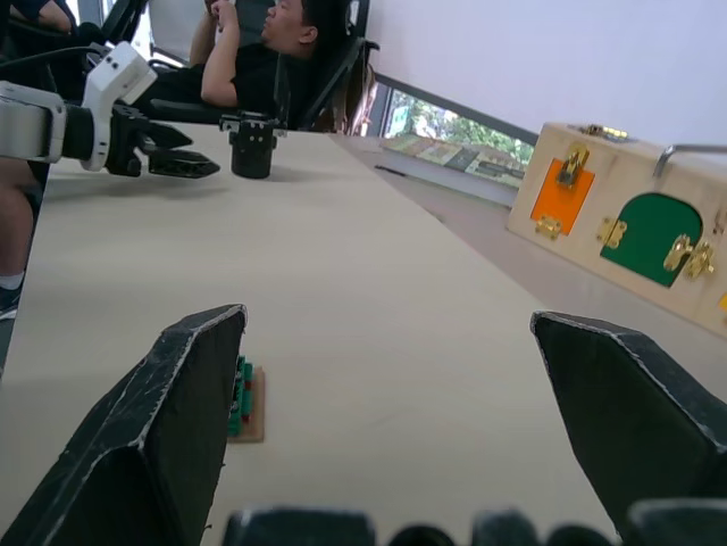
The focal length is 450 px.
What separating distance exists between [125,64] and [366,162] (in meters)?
0.358

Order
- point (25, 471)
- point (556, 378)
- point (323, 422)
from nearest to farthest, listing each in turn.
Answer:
point (556, 378) → point (25, 471) → point (323, 422)

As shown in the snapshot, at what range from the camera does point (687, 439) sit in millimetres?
61

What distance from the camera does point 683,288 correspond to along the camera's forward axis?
1.403ft

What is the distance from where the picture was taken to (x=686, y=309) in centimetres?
42.9

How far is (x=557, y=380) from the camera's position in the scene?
96mm

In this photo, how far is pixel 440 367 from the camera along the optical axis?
0.301 meters

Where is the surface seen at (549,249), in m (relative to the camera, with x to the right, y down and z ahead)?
(0.212, -0.026, 0.516)

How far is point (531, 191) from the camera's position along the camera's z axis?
521 millimetres

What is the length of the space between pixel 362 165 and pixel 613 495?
2.067ft

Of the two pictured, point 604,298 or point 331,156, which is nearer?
point 604,298

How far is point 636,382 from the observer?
7.0 centimetres

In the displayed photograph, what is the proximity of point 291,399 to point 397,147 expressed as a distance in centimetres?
49.6

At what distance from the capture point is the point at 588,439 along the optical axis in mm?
83

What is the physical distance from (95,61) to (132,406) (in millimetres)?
613

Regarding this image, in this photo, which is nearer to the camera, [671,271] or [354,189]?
[671,271]

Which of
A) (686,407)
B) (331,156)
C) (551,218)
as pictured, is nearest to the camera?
(686,407)

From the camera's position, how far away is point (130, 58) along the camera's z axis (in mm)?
423

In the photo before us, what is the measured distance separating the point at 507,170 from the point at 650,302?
0.305 meters

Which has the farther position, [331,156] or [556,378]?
[331,156]

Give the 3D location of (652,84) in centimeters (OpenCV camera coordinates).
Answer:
(53.4, -34.9, 82.2)

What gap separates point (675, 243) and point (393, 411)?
1.132 feet

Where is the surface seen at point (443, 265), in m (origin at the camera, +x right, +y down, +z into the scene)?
(0.076, -0.007, 0.434)
